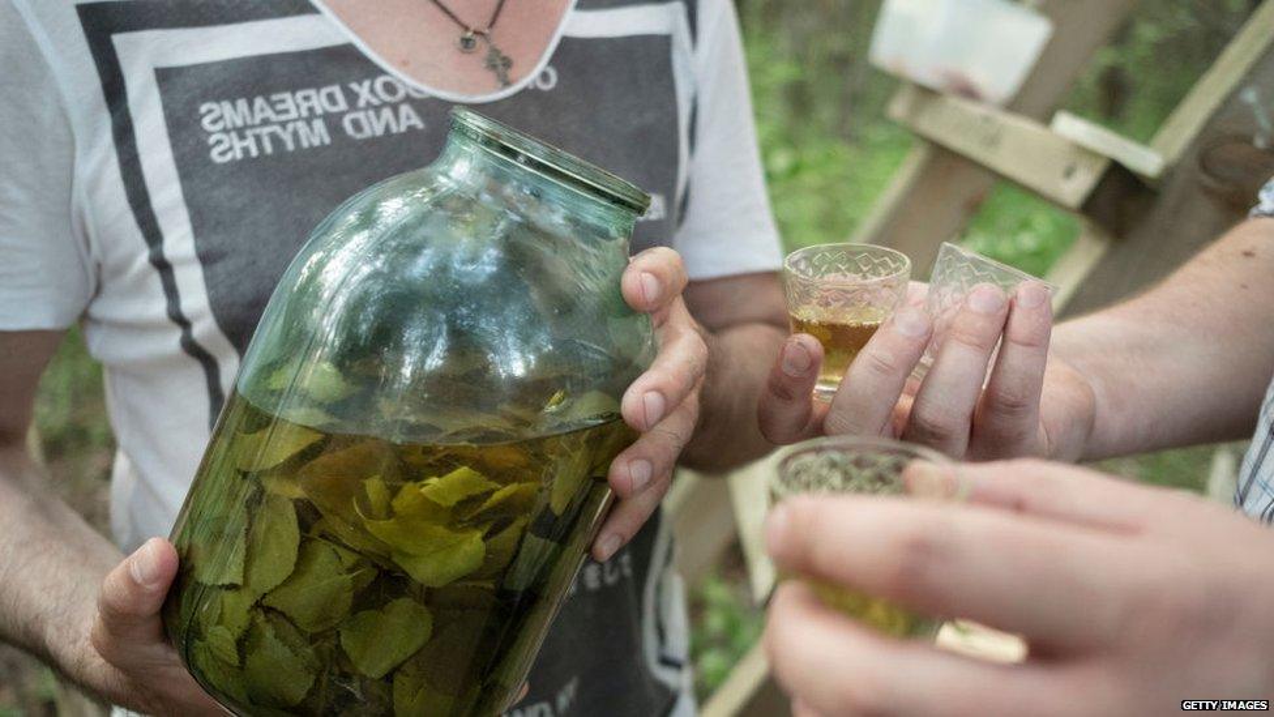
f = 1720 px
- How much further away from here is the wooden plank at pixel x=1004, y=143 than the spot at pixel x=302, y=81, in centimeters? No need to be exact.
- Looks like 43 cm.
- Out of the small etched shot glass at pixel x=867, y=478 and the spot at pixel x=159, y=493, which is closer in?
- Going with the small etched shot glass at pixel x=867, y=478.
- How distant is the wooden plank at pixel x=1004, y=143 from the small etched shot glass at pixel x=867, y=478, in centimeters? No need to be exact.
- It's about 71 cm.
